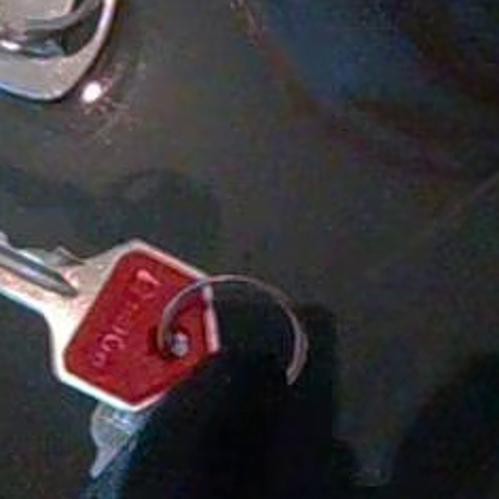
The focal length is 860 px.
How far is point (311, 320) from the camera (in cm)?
13.0
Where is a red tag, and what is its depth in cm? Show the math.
Location: (115, 354)
Edges: (112, 396), (187, 269)
Apparent span = sqrt((187 - 112)^2 + (396 - 269)^2) = 147 px
Physical span ≈ 1.9 cm
Distance from the camera = focal length * physical span / apparent span = 860 * 1.9 / 147 = 11.1 cm
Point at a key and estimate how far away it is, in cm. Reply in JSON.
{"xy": [100, 301], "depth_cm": 11.1}
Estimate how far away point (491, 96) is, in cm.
13.4
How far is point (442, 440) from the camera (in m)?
0.129
